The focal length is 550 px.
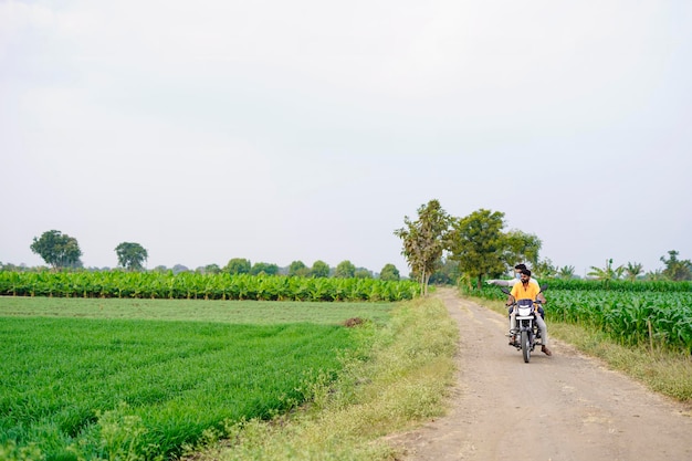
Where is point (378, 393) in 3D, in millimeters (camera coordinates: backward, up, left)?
(-8648, -2544, -511)

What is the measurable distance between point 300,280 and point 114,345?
3209cm

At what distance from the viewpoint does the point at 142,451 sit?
599cm

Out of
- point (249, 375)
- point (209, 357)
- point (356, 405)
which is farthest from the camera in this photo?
point (209, 357)

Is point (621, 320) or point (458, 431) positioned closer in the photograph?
point (458, 431)

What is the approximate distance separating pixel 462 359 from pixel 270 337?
7183mm

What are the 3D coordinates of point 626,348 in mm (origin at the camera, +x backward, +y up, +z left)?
(-12828, -2747, -6507)

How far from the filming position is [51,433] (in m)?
6.34

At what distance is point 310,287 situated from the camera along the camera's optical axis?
4562 cm

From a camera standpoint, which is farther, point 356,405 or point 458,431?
point 356,405

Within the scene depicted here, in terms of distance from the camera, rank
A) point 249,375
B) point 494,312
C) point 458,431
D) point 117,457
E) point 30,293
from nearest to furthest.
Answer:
point 117,457 < point 458,431 < point 249,375 < point 494,312 < point 30,293

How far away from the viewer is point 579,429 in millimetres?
6391

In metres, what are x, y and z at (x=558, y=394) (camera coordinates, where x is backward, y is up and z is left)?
(-8.46, -2.51, -3.26)

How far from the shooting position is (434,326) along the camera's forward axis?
1709 centimetres

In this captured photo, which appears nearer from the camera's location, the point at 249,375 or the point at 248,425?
the point at 248,425

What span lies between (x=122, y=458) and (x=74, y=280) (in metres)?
44.1

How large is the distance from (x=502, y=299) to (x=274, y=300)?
1842 centimetres

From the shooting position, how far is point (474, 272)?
5741cm

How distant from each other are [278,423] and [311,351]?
613 cm

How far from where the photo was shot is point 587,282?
210 ft

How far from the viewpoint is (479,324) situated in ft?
73.4

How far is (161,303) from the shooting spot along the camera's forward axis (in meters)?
37.3

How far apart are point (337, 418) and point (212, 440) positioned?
1.54 metres
